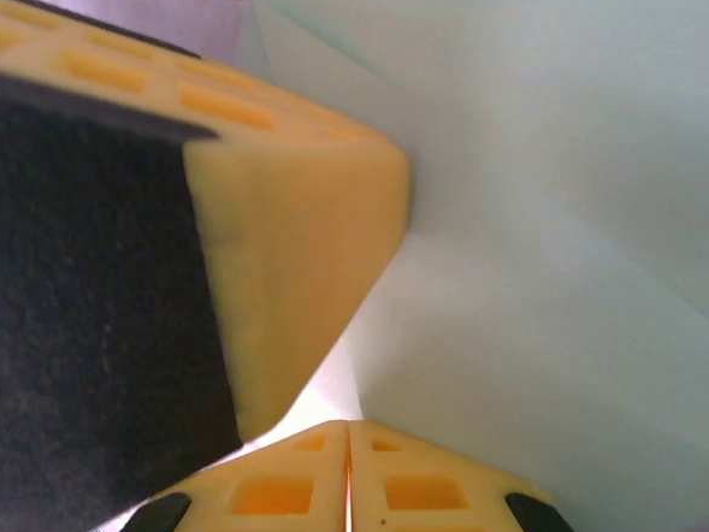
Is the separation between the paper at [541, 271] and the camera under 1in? No.
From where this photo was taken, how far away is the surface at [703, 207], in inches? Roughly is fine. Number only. 2
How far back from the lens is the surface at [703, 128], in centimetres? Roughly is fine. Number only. 5
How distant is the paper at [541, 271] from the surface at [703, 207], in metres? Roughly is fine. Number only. 0.02
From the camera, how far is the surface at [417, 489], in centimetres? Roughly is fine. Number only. 7
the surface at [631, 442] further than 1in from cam Yes.
